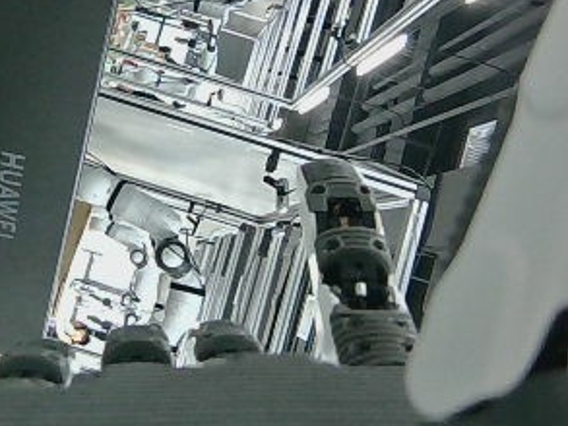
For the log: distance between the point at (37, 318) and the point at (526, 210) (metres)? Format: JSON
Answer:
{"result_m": 0.784}
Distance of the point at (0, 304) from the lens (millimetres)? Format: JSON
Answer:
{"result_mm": 810}
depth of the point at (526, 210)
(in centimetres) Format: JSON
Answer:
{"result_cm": 8.7}
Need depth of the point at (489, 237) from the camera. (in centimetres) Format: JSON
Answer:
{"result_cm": 9.0}
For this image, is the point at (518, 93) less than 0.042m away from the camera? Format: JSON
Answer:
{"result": false}
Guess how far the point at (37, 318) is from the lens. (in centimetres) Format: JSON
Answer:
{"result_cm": 82.4}
